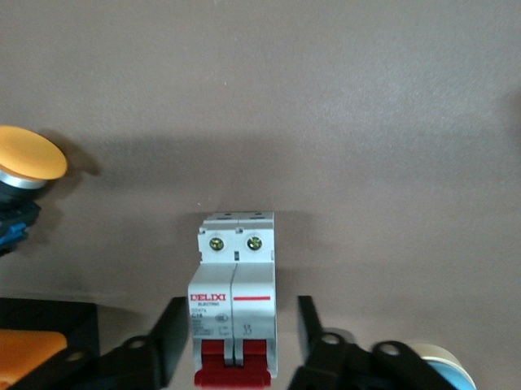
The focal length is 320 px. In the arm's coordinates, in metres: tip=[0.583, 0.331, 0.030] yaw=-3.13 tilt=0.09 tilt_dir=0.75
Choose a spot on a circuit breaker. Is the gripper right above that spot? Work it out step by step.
Circuit breaker: pixel (234, 296)
Where the gripper would land: (241, 310)
Error right in the image ≈ 0.001 m
Error up in the image ≈ 0.024 m
Image right, in the arm's axes = (cos(yaw), sin(yaw)) = (cos(-3.13), sin(-3.13)) = (-1.000, -0.012)
Image up, in the arm's axes = (-sin(yaw), cos(yaw)) = (0.012, -1.000)
Move = error right × image right + error up × image up = 0.001 × (-1.000, -0.012) + 0.024 × (0.012, -1.000) = (-0.001, -0.024) m
New position = tip + move = (0.583, 0.331) + (-0.001, -0.024) = (0.582, 0.307) m
Distance to move = √((-0.001)² + (-0.024)²) = 0.024 m
Lined up (within 0.02 m)? 0.024 ≥ 0.02, so no
